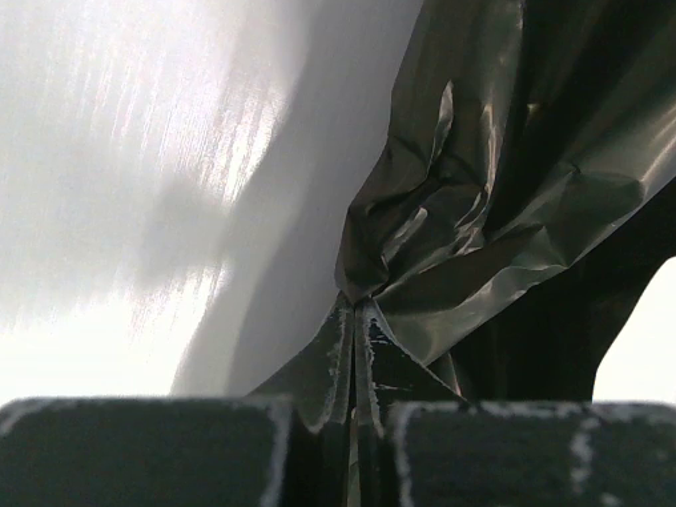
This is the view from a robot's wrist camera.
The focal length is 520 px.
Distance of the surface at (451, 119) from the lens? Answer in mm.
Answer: 157
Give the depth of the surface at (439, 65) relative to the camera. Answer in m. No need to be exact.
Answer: 0.15
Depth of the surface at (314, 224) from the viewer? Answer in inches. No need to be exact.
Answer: 7
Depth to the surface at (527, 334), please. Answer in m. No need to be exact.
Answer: 0.23
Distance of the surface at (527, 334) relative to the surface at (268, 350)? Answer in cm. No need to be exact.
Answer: 12
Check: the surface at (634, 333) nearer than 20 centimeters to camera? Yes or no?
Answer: No
